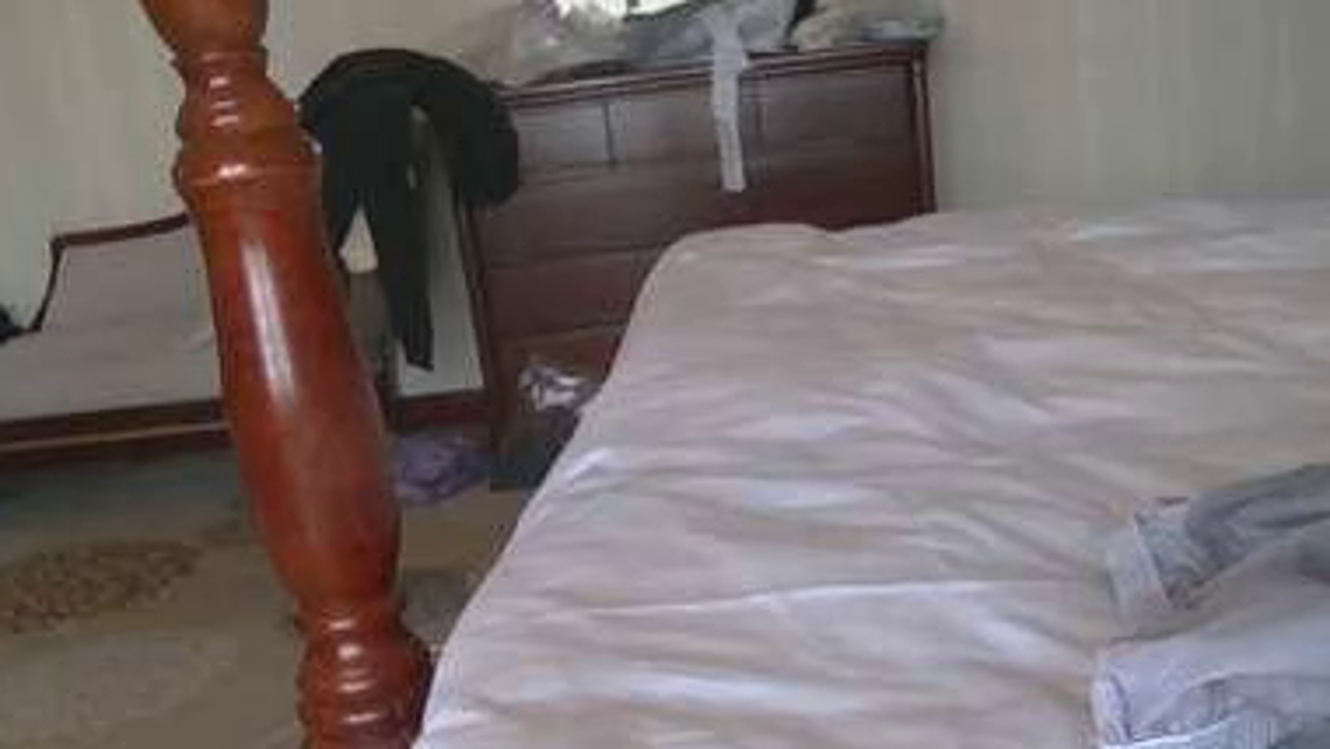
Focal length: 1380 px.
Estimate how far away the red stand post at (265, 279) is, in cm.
83.2
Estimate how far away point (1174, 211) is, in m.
1.762
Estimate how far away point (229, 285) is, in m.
0.841
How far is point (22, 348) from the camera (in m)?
3.529
